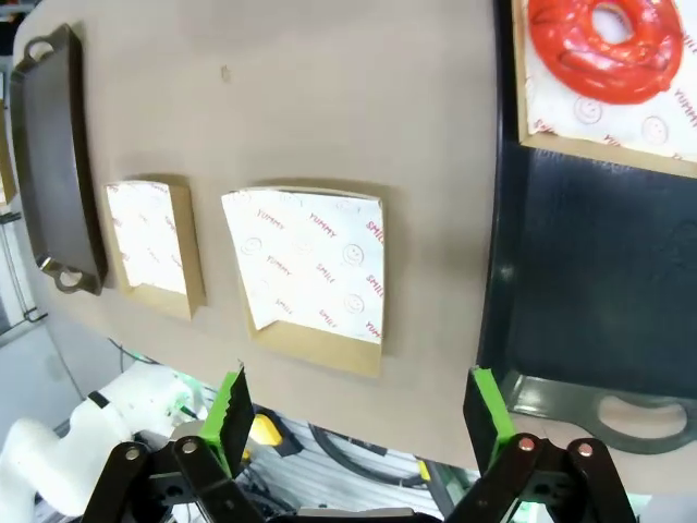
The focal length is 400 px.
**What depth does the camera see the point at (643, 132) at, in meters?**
About 0.177 meters.

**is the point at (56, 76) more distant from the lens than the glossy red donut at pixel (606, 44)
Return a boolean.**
True

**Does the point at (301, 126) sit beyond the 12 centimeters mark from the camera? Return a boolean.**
True

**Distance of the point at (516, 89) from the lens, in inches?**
About 7.5 inches.

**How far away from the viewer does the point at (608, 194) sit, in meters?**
About 0.206 meters.

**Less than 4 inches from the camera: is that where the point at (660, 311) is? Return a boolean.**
False

